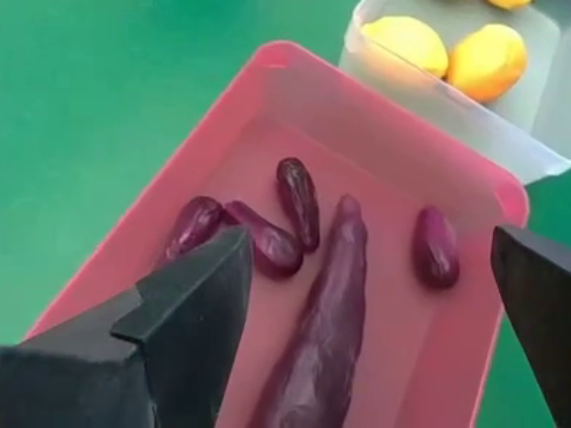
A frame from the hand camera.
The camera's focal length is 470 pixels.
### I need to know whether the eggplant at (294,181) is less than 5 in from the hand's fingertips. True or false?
False

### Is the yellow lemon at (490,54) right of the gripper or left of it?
Right

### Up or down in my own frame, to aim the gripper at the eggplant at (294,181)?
Down

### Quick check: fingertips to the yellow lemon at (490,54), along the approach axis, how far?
27 cm

